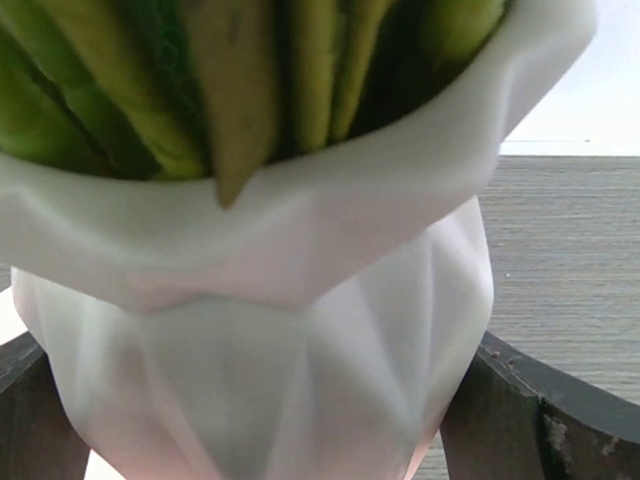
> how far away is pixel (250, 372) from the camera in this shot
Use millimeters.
Approximately 75 mm.
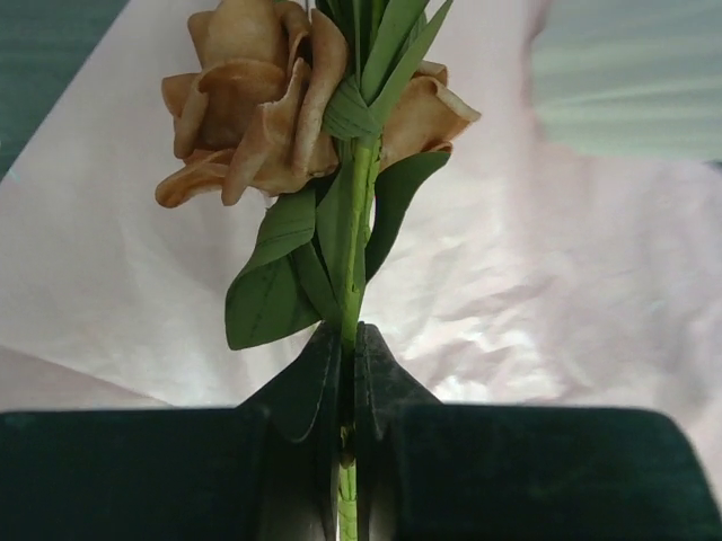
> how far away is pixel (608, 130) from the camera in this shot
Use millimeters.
Approximately 222 mm.
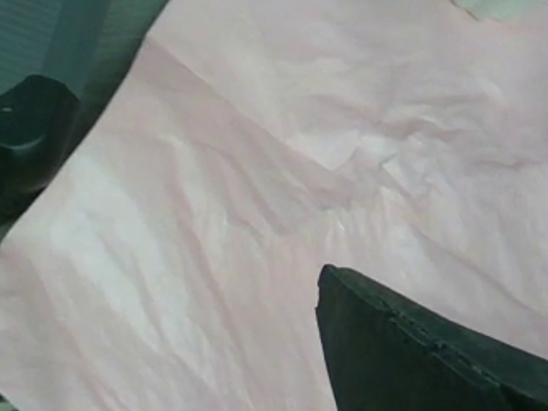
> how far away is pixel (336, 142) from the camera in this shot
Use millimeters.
Approximately 503 mm.
